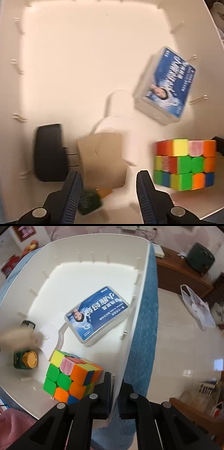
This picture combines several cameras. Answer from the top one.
Query: How long does the black adapter near (48, 157) measure from end to end?
Result: My estimate is 5.9 centimeters.
Query: Report the depth value at the black adapter near (48, 157).
Result: About 18.4 centimeters.
